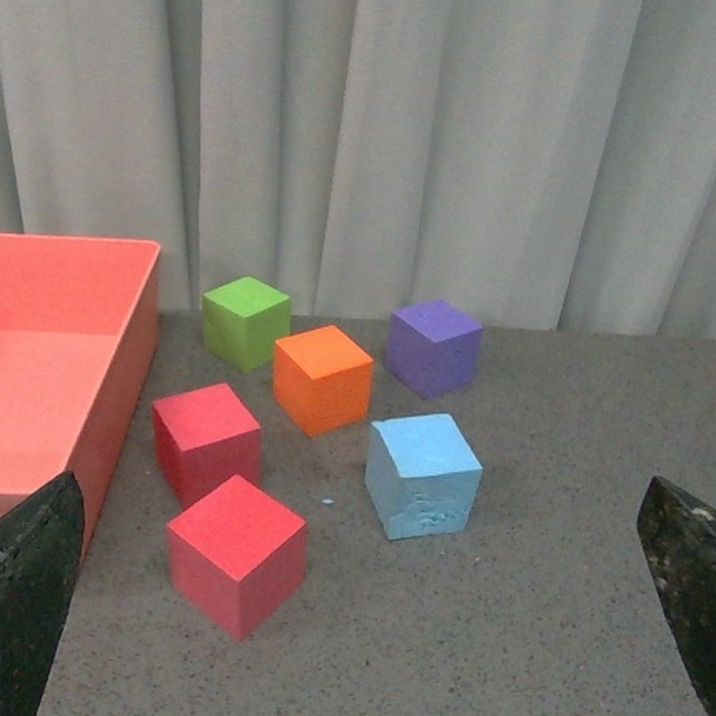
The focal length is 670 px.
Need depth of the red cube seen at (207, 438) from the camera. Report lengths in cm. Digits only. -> 45.2
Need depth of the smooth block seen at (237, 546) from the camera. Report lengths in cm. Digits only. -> 37.6
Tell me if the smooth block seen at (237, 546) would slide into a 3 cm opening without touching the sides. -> no
